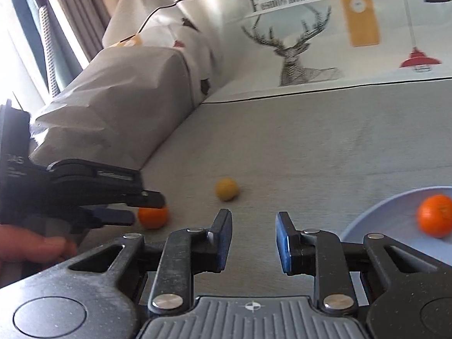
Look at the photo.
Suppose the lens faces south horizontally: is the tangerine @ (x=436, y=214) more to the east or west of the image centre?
west
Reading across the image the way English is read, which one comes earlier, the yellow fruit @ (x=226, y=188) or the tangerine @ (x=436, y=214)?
the yellow fruit
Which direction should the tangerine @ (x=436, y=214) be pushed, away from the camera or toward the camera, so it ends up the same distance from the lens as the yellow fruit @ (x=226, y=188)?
away from the camera
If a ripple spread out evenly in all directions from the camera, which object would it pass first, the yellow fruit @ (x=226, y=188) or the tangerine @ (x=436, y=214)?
the tangerine
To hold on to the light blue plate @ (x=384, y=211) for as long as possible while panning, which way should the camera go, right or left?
right
